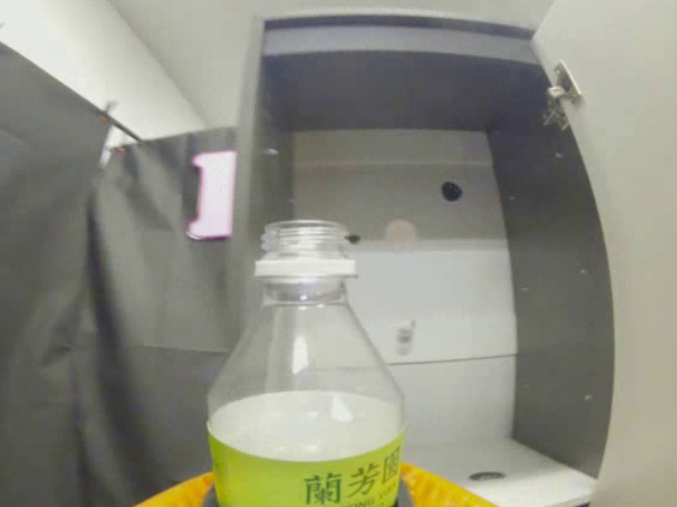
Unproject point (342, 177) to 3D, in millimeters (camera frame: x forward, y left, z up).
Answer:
(462, -6, 106)

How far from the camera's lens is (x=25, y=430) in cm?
53.8

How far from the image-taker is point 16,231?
0.71 meters

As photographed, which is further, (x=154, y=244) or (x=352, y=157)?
(x=154, y=244)

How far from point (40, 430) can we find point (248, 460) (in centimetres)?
83.2

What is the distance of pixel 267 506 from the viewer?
0.08m

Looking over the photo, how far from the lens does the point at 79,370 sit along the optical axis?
0.61m

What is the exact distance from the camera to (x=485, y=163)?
0.49m

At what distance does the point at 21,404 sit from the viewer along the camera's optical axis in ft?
1.83

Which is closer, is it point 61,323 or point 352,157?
point 352,157

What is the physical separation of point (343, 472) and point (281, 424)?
0.074 ft

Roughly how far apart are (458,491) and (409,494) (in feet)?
0.06

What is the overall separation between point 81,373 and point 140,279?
0.26 metres

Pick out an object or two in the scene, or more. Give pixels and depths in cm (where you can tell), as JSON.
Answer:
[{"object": "cabinet", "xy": [419, 225]}, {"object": "bottle", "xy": [307, 453], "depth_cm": 8.6}]

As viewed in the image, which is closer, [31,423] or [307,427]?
[307,427]

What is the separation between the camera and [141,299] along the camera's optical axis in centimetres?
69.4

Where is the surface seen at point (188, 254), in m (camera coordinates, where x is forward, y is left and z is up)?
(0.748, 0.308, 0.000)

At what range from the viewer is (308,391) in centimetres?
9.9
